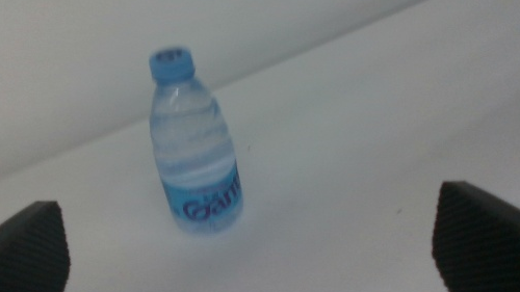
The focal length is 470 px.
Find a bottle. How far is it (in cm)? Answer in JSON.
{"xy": [192, 143], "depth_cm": 34.8}
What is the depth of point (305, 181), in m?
0.439
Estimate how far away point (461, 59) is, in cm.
56.5
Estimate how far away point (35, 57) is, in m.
0.523
